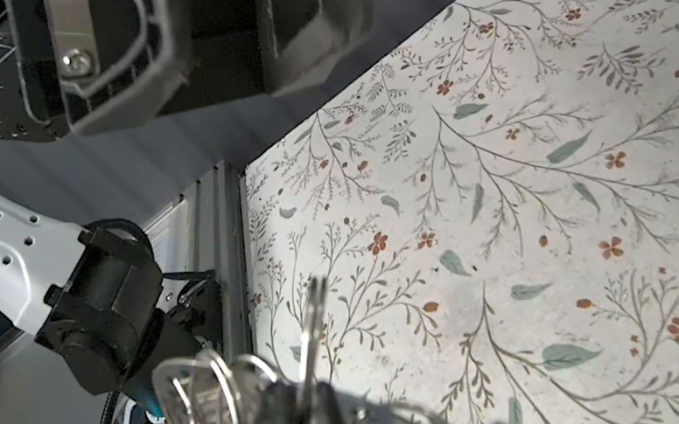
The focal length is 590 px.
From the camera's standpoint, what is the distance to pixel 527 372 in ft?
1.174

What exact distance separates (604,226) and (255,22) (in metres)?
0.277

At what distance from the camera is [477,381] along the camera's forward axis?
374mm

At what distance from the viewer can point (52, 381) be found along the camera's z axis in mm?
689

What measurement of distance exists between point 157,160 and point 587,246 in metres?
0.552

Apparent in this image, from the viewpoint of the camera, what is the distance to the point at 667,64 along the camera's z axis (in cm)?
41.4

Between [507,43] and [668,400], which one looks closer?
[668,400]

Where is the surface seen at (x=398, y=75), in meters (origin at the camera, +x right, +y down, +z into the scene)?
(0.062, -0.140, 0.626)

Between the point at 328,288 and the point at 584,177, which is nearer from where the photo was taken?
the point at 584,177

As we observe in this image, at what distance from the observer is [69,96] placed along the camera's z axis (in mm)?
151

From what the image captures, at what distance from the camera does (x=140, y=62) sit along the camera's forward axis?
123 millimetres

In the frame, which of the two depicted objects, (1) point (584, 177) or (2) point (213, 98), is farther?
(1) point (584, 177)

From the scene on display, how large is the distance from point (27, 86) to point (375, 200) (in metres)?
0.377

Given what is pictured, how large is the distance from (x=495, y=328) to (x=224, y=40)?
0.885 feet

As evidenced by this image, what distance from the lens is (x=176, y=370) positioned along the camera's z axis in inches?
18.95

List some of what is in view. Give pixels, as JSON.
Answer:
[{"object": "keyring", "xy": [211, 401]}]

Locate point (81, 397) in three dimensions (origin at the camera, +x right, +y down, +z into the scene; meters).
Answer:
(-0.263, 0.169, 0.633)

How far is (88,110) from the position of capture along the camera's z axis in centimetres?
14.9
